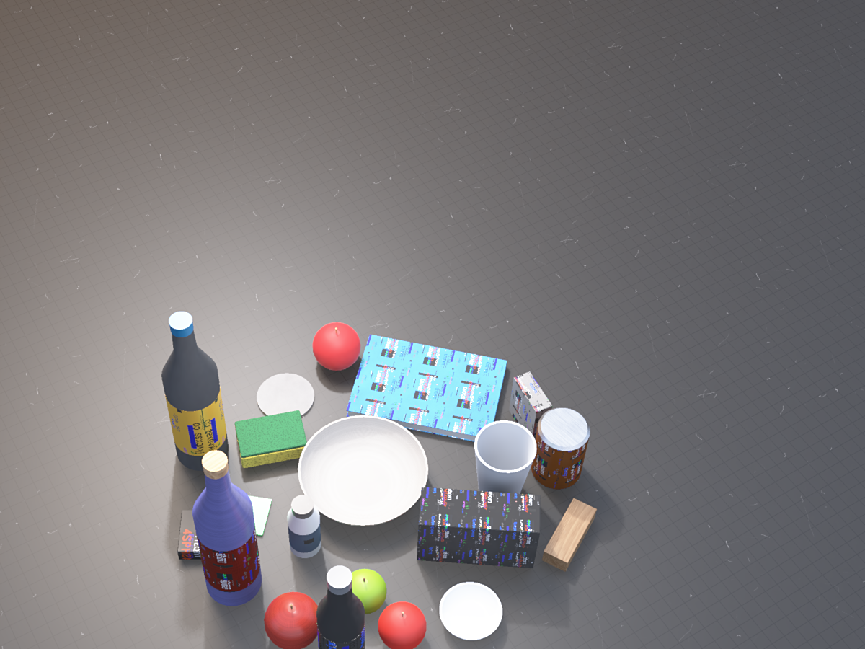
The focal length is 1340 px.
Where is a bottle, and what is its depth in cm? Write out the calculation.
Location: (192, 396)
Edges: (165, 394), (219, 386)
Span in the image = √((219 - 165)² + (394 - 386)²) = 55 px
Real span ≈ 7.3 cm
Distance from the camera = focal length × real span / span in the image = 1340 × 7.3 / 55 = 177.9 cm
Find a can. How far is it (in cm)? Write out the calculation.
Location: (560, 448)
Edges: (536, 443), (585, 453)
Span in the image = √((585 - 536)² + (453 - 443)²) = 50 px
Real span ≈ 7.0 cm
Distance from the camera = focal length × real span / span in the image = 1340 × 7.0 / 50 = 187.6 cm
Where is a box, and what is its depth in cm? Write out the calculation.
Location: (478, 527)
Edges: (419, 523), (539, 532)
Span in the image = √((539 - 419)² + (532 - 523)²) = 120 px
Real span ≈ 16.1 cm
Distance from the camera = focal length × real span / span in the image = 1340 × 16.1 / 120 = 179.8 cm
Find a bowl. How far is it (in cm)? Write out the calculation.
Location: (471, 611)
Edges: (449, 589), (492, 632)
Span in the image = √((492 - 449)² + (632 - 589)²) = 61 px
Real span ≈ 8.1 cm
Distance from the camera = focal length × real span / span in the image = 1340 × 8.1 / 61 = 177.9 cm
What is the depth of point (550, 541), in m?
1.868
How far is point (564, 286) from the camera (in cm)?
219.8
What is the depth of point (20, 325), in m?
2.104
